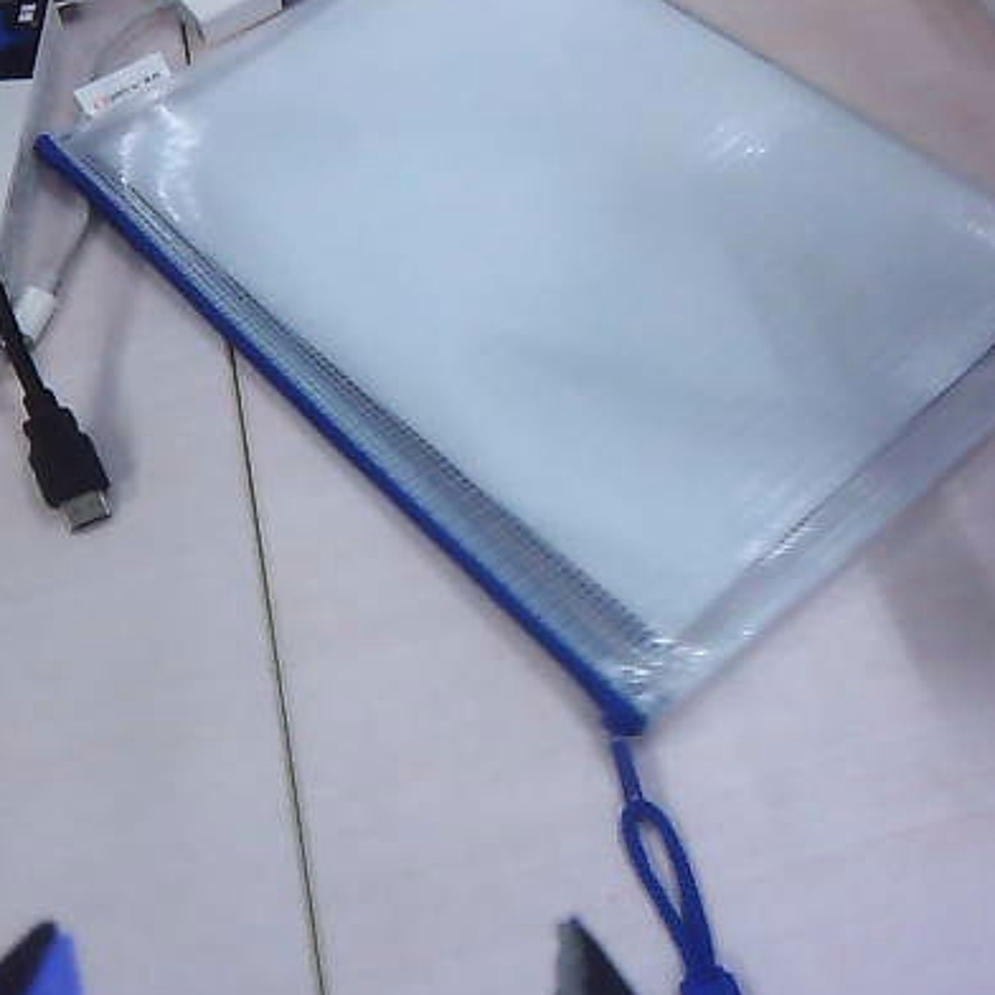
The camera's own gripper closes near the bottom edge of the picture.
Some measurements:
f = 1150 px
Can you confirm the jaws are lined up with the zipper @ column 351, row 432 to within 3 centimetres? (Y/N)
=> N.
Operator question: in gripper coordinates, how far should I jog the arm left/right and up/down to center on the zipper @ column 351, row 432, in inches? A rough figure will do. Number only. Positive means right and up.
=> (-1, -3)
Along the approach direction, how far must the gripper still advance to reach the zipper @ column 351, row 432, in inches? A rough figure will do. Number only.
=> 11
